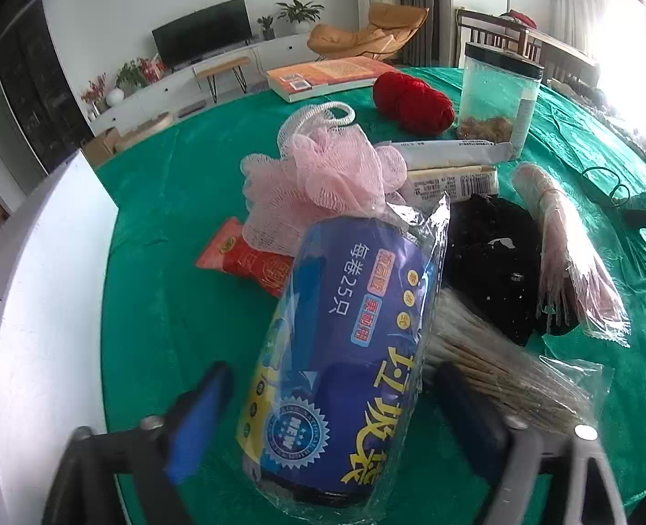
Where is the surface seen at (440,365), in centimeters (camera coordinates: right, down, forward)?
(4.7, 4.1, 9.9)

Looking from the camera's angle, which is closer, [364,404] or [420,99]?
[364,404]

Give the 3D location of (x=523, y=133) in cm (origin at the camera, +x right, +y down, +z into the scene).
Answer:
(20.2, -13.9, 21.0)

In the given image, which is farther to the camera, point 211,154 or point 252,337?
point 211,154

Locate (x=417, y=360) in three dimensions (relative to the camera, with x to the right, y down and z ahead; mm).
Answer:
(33, 34, 90)

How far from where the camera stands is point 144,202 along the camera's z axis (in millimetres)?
266

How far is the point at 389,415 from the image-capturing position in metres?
0.08

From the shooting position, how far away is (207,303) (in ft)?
0.57

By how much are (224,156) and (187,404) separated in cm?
28.2

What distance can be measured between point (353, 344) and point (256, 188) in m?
0.10

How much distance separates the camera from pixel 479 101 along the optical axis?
0.21 metres

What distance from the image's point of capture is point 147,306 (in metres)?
0.18

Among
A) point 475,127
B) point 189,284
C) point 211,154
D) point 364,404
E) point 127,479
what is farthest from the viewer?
point 211,154

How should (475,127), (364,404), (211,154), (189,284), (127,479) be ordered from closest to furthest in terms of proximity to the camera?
(364,404) → (127,479) → (189,284) → (475,127) → (211,154)

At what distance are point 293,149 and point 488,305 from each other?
0.12 metres

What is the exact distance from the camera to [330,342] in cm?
8.6

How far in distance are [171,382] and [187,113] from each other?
8.304 feet

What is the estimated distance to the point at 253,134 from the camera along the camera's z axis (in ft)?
1.03

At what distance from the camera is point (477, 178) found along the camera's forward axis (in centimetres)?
15.8

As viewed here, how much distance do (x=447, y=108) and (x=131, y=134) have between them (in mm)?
2720

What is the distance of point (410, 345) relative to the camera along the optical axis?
0.290 ft

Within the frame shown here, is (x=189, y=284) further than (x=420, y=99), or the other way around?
(x=420, y=99)

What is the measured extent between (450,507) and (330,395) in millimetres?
96
